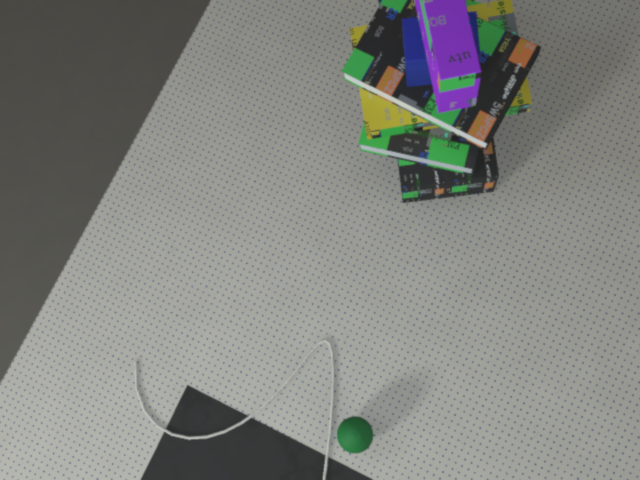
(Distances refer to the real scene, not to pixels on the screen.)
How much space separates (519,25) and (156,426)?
26.76 inches

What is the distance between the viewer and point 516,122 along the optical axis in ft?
3.467

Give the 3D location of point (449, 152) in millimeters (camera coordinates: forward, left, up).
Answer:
(951, -146, 98)

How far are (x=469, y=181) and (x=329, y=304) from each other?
0.748 ft

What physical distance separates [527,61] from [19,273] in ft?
5.052

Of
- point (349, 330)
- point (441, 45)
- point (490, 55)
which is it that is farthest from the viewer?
point (349, 330)

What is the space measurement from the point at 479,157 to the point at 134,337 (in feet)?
1.575

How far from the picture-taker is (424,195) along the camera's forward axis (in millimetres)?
1026

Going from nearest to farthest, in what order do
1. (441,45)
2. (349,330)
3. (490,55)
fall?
(441,45), (490,55), (349,330)

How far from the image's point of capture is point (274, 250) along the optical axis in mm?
1064

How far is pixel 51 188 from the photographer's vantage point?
6.921 ft

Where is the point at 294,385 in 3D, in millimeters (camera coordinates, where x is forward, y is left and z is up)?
(1031, 31, -177)

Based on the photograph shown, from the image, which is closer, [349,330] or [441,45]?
[441,45]

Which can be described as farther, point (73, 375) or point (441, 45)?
point (73, 375)

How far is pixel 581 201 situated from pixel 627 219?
5.8cm

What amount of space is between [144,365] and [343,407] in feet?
0.836

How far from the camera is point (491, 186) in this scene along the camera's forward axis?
1014mm

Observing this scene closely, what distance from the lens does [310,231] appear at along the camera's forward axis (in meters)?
1.063

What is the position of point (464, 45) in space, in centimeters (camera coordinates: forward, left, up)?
(75.1, -12.8, 17.3)

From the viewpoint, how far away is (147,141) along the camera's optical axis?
3.646ft

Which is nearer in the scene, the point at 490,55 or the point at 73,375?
the point at 490,55

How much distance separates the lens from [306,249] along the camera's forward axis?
106.0 cm

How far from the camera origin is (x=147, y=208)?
1.095 metres
